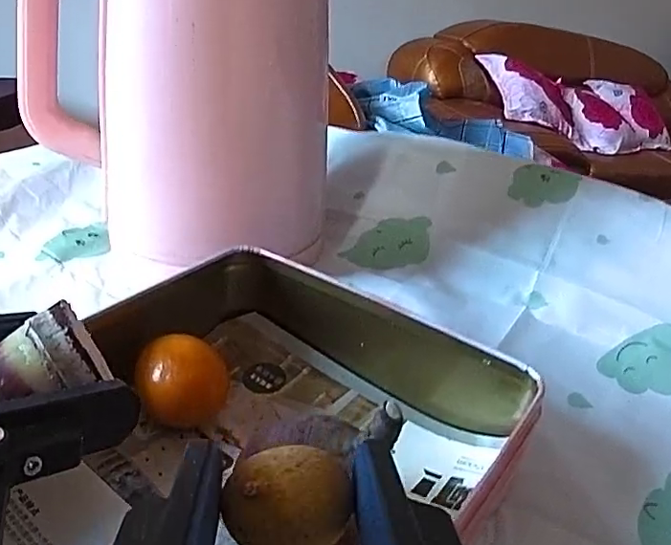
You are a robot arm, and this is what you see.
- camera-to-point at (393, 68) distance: 2585 millimetres
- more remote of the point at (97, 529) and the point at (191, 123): the point at (191, 123)
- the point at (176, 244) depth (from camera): 316 millimetres
